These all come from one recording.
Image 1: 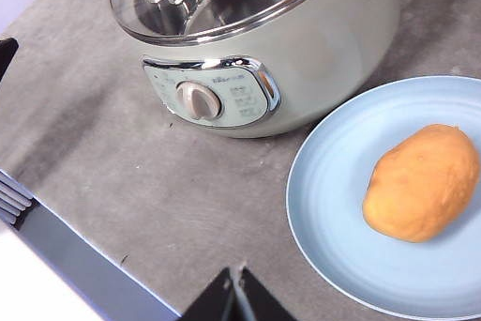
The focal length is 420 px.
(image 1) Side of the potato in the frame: right.
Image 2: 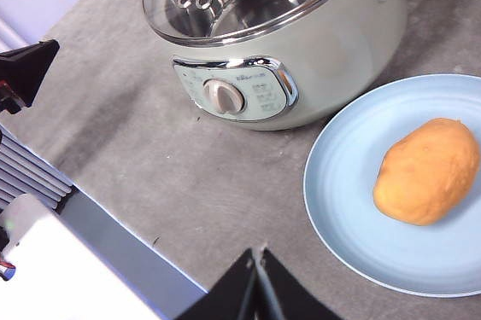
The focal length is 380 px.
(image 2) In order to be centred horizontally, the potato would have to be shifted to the left.
